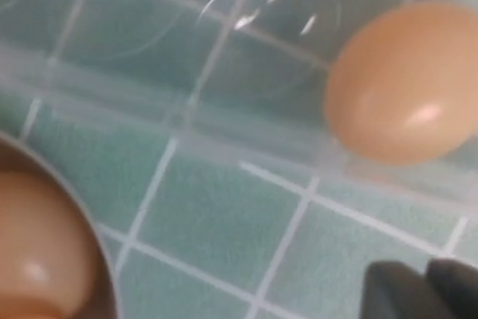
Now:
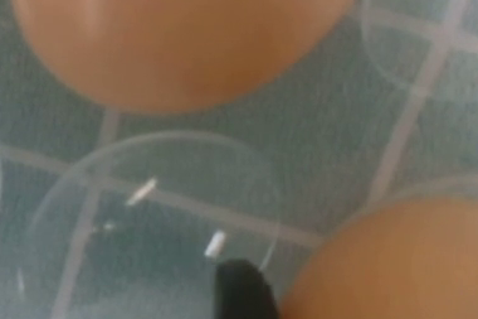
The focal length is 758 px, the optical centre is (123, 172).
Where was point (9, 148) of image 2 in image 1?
out of view
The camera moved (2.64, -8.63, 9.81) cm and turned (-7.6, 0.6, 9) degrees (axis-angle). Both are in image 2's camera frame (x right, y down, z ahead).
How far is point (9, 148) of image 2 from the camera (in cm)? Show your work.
Same point in image 1: out of view, so can't triangulate
Estimated depth ~ 13.7 cm
